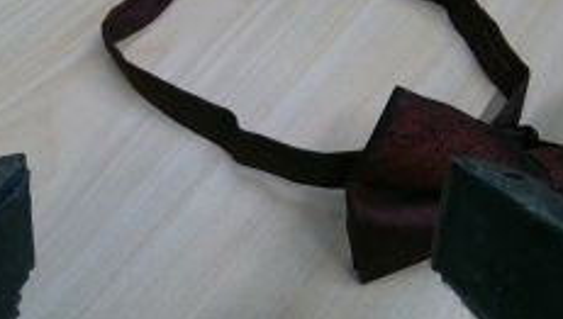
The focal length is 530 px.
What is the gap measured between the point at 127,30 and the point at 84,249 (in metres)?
0.093

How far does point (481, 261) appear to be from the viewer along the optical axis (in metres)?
0.092

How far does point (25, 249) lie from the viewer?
8.6 cm

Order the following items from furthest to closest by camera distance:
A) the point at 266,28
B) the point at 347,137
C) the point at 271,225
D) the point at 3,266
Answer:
the point at 266,28, the point at 347,137, the point at 271,225, the point at 3,266

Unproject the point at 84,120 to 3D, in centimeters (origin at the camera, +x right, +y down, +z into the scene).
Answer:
(-7.2, -1.4, 18.3)

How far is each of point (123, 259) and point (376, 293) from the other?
3.05 inches

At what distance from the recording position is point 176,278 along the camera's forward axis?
0.159 meters

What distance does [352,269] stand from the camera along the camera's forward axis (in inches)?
6.64

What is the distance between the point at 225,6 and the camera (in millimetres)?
222

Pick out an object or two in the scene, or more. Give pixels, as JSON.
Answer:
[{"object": "dark bow tie", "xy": [413, 157]}]

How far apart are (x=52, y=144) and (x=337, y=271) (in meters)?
0.105

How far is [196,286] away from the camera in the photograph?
0.158m

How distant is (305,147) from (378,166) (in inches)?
1.88

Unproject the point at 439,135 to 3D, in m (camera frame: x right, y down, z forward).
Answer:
(0.039, -0.006, 0.143)

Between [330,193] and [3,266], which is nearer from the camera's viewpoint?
[3,266]

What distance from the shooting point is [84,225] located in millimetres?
163

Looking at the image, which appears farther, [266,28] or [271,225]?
[266,28]

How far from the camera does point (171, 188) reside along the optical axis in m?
0.174
